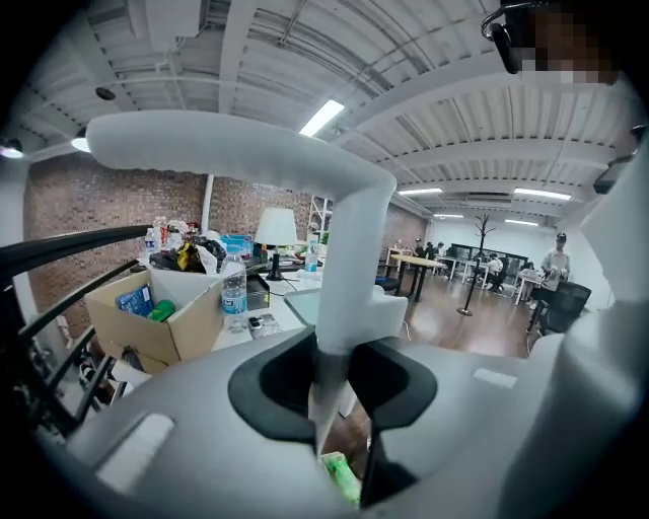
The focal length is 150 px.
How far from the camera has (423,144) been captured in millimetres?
2261

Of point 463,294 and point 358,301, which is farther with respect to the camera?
point 463,294

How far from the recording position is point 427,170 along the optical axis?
3077 millimetres

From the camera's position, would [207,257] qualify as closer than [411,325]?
Yes

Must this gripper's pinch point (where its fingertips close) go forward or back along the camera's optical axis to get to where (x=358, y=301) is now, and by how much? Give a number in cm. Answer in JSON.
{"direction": "back", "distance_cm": 4.0}

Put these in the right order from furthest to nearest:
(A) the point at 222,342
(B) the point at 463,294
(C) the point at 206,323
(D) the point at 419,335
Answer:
1. (B) the point at 463,294
2. (D) the point at 419,335
3. (A) the point at 222,342
4. (C) the point at 206,323

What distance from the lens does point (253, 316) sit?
0.407 meters

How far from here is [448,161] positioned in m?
2.121

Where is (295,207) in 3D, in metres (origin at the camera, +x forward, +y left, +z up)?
(3.201, 0.669, 1.046)

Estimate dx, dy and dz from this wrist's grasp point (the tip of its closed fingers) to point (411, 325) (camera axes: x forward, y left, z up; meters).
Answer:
(1.618, -1.088, -0.863)

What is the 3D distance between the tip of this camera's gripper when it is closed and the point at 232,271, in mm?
306

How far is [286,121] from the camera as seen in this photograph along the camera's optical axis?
2098 millimetres

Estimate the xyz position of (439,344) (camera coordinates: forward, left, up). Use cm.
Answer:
(133.7, -126.6, -99.8)

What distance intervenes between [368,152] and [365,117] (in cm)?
141.8

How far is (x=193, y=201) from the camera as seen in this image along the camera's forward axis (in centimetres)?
210.6

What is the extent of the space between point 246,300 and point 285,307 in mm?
134

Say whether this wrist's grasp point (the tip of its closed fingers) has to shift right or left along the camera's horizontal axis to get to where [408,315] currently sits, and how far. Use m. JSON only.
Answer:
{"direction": "right", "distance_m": 1.181}

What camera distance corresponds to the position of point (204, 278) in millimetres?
339

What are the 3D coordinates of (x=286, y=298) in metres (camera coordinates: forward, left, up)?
(0.550, 0.149, -0.162)

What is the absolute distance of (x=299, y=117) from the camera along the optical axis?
1990mm

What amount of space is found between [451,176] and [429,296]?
307.6 centimetres

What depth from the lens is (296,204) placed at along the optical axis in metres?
3.206

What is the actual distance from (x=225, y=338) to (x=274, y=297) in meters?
0.262

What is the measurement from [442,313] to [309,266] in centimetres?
252.3

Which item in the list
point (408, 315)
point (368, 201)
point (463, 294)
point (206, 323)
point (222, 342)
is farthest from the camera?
point (463, 294)

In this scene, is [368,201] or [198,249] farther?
[198,249]

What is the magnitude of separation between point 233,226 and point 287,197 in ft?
4.071
